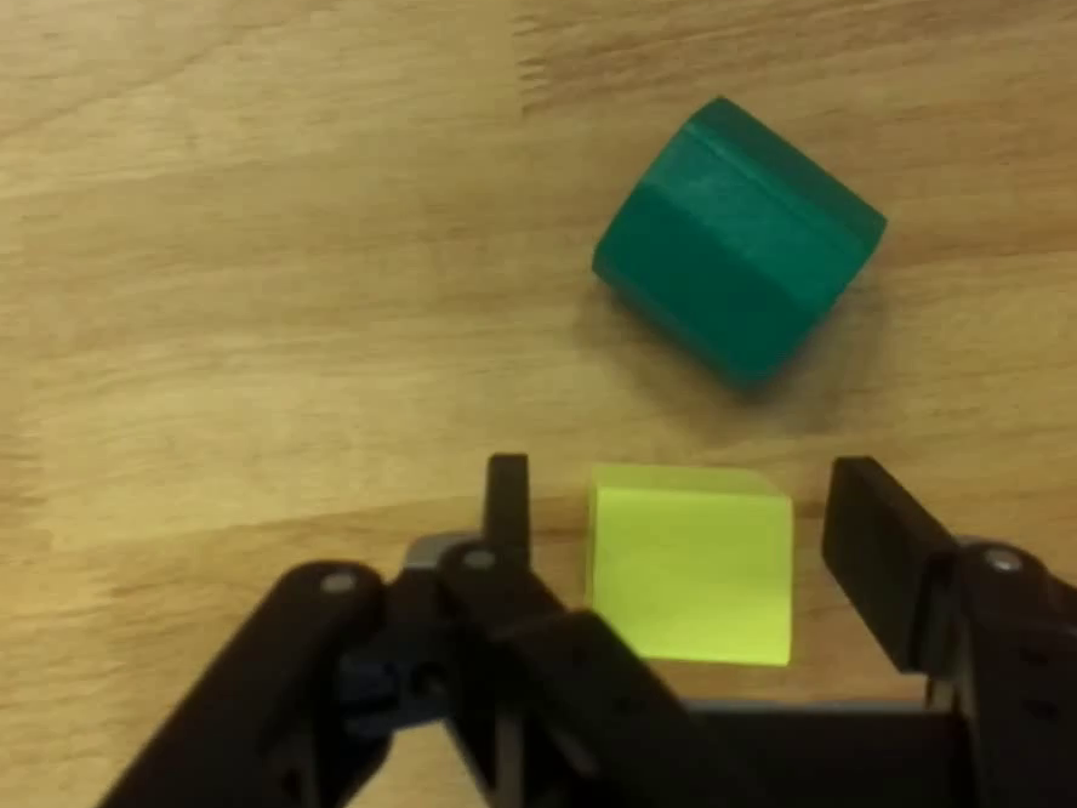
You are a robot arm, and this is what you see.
Query: Do you know how wide the green block at pixel (x=738, y=243) is?
[a] 0.8 in
[b] 1.5 in
[c] 0.5 in
[d] 0.3 in
Result: [b] 1.5 in
